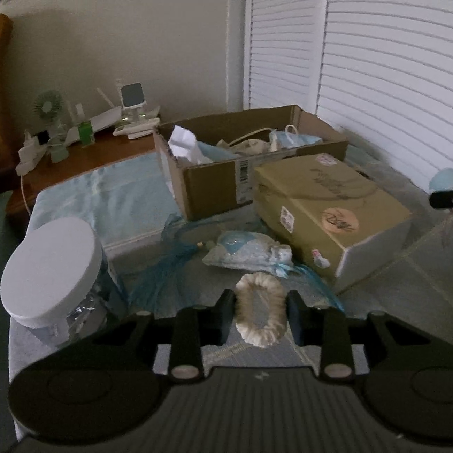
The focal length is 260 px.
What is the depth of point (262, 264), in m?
0.215
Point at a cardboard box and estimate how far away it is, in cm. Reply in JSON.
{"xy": [340, 224], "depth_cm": 18.7}
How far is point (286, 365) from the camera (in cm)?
16.9
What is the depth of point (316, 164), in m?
0.254
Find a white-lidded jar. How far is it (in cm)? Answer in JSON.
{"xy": [62, 288], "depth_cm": 12.6}
